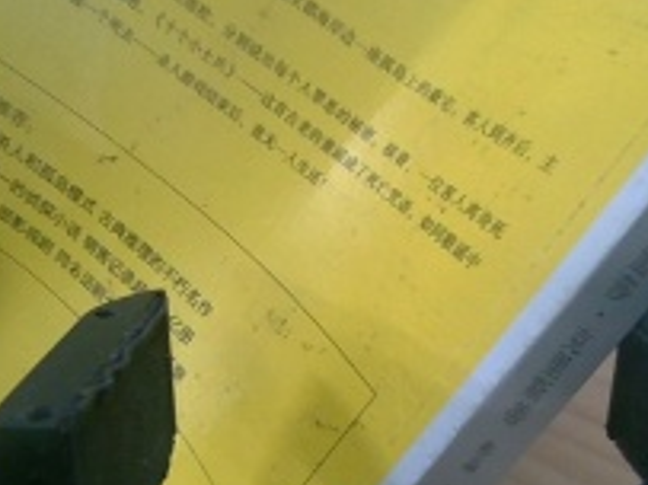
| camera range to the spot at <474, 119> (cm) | 10.9 |
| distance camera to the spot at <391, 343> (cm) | 10.5 |
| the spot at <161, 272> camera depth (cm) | 13.2 |
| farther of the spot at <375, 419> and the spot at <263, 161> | spot at <263, 161> |
